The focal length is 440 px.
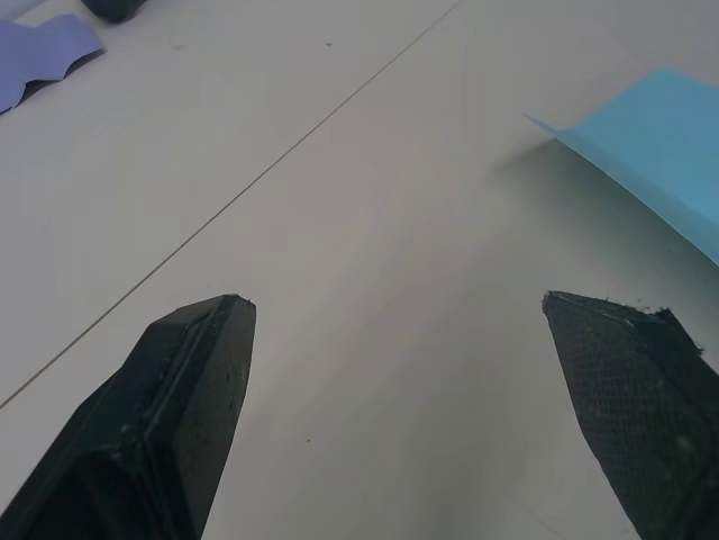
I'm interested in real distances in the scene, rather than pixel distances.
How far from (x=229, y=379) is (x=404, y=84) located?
292 millimetres

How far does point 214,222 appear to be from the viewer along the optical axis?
0.271 m

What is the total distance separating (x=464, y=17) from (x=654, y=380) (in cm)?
36.6

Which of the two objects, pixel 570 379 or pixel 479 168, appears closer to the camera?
pixel 570 379

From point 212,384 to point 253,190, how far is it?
227mm

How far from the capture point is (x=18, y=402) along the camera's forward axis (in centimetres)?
21.9

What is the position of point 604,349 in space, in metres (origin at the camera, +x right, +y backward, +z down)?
(0.042, -0.076, 0.014)

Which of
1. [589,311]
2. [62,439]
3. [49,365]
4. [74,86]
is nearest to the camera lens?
[62,439]

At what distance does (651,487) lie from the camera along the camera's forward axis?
6.4 cm

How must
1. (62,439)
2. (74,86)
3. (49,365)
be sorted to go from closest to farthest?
1. (62,439)
2. (49,365)
3. (74,86)

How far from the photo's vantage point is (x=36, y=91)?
0.391 meters

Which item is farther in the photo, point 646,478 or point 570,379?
point 570,379

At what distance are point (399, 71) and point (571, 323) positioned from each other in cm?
28.9

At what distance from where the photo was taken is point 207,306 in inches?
3.26

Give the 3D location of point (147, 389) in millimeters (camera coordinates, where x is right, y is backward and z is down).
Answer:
(-29, -59, 16)

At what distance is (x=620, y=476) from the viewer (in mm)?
72

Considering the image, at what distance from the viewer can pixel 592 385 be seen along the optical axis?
0.080 m

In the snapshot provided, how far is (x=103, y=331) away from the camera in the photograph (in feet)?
0.778

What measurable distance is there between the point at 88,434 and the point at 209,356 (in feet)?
0.063

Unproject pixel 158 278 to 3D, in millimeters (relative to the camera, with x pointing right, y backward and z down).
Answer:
(-114, -251, 5)

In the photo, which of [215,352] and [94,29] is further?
[94,29]

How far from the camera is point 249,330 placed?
0.097 meters
